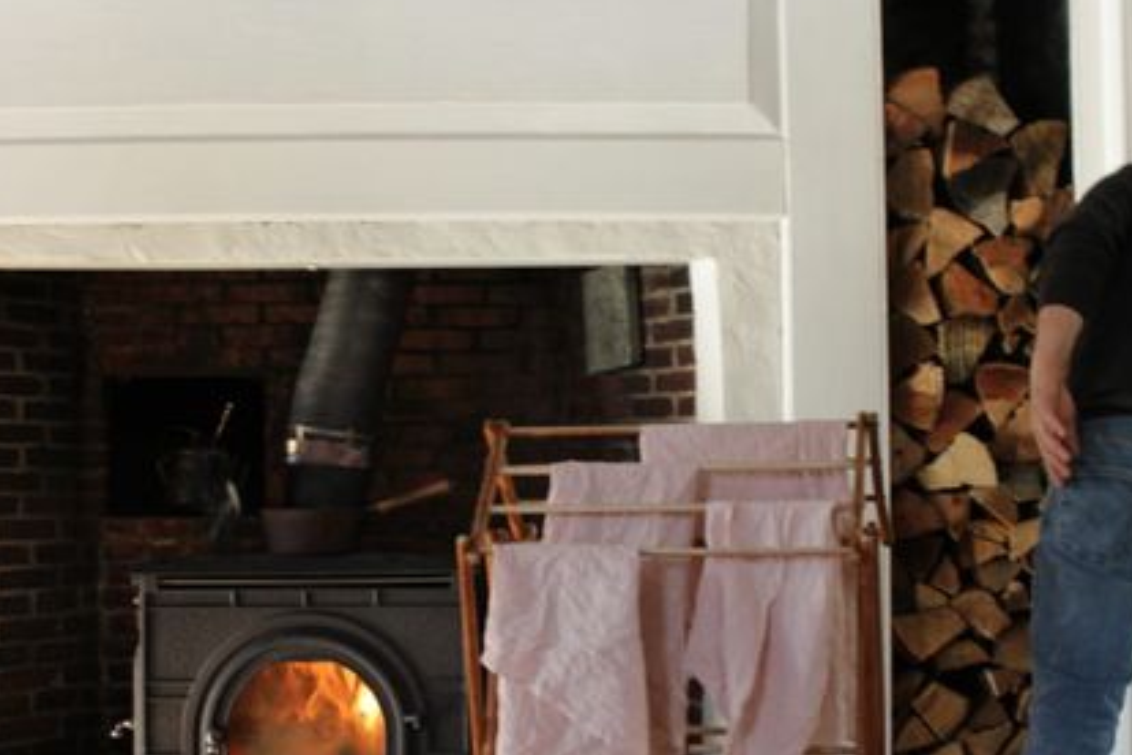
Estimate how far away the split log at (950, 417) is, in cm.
410.9
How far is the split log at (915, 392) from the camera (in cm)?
409.4
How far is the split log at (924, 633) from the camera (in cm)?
406.2
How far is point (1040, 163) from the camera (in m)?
4.137
